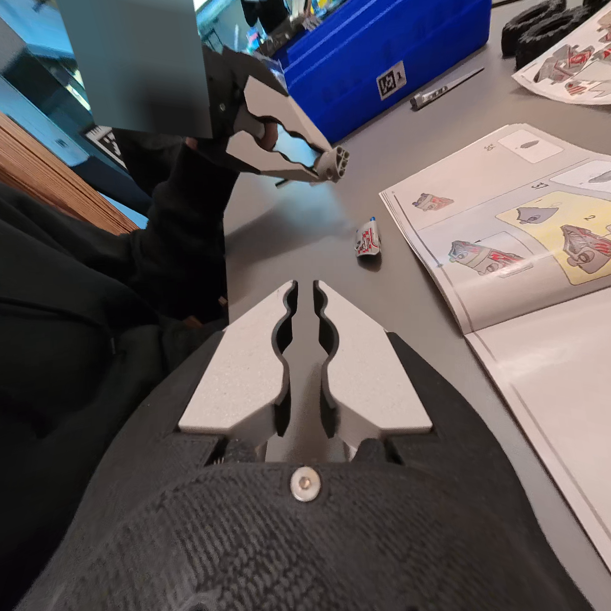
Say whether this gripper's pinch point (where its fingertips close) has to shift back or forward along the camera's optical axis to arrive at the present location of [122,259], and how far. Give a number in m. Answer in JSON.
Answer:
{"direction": "forward", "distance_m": 0.190}

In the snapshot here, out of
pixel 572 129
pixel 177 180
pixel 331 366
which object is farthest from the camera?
pixel 177 180

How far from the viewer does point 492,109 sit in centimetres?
26.6

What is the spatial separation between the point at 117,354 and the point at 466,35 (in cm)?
59.0

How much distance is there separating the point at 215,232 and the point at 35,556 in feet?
1.070

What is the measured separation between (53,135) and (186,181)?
534.0cm

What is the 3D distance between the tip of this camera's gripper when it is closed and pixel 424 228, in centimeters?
12.4

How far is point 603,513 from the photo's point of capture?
0.091 metres

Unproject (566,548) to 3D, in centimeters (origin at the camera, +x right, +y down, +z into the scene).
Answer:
(9.3, 8.6, 9.1)

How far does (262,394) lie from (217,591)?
0.124 ft

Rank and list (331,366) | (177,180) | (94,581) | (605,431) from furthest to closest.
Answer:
(177,180)
(605,431)
(331,366)
(94,581)

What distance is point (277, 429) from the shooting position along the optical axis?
0.250 feet

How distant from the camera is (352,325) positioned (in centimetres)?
9.8

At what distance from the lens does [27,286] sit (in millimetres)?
215

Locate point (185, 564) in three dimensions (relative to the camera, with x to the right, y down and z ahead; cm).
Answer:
(-1.9, 4.1, 4.0)

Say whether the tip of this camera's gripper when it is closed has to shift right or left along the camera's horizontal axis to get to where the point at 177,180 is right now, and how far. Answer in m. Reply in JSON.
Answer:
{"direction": "left", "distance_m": 0.157}

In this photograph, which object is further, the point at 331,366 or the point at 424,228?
the point at 424,228

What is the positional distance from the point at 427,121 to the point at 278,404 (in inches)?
15.45

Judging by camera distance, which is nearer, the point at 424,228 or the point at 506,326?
the point at 506,326

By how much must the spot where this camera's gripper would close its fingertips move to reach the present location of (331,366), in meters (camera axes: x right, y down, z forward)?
(0.008, 0.033, -0.072)

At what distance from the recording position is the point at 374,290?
20.4cm

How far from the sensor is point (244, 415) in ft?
0.216

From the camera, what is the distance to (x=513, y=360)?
128 millimetres

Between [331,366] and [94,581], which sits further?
[331,366]

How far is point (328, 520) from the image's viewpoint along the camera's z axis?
0.147ft

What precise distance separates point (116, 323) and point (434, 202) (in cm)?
33.9

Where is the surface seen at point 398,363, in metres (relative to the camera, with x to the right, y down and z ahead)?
(0.029, 0.018, 0.081)
